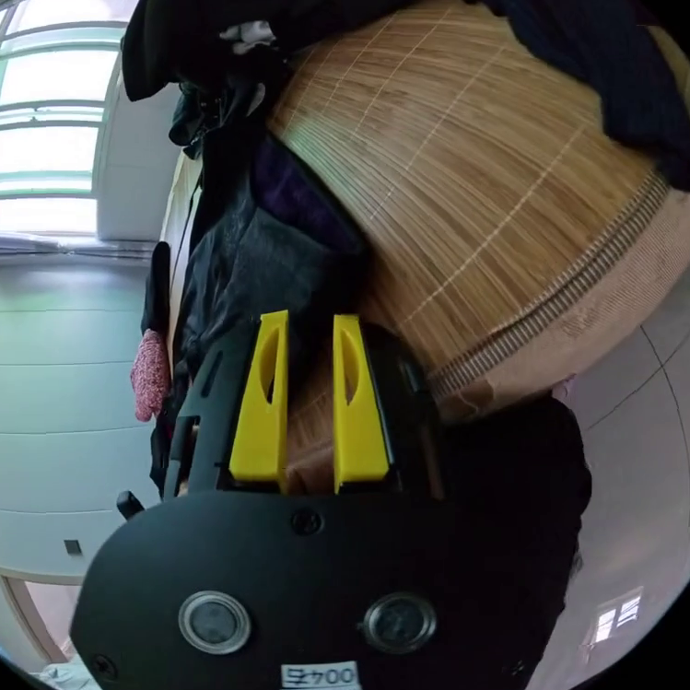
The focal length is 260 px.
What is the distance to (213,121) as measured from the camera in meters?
0.399

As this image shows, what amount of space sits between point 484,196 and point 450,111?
0.061 metres

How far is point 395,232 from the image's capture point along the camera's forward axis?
144mm

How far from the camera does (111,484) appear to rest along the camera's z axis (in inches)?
45.27

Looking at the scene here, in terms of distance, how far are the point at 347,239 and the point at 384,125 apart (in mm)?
88

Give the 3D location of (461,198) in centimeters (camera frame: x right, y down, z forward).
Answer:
(6.1, -7.2, 11.2)

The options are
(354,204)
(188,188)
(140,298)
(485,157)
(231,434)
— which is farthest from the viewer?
(140,298)

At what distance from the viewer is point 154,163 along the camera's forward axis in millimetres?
1424

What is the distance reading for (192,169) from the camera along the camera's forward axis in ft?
2.095

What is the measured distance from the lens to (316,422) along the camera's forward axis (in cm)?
20.8

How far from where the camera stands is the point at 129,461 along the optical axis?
129.4 centimetres

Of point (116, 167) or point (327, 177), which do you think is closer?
point (327, 177)

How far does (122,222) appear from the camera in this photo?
1.691 meters

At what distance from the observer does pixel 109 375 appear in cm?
145.9

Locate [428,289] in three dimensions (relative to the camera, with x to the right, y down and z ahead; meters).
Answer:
(0.045, -0.029, 0.132)

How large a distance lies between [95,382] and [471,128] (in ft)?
7.787

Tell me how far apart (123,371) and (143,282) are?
1.008 metres

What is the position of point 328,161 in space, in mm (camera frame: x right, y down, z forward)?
(-10, -154, 184)

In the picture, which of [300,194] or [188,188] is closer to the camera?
[300,194]

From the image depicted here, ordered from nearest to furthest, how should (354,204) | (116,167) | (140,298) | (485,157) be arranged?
(485,157)
(354,204)
(116,167)
(140,298)

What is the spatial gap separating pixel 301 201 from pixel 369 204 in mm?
78

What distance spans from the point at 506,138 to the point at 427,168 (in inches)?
1.90
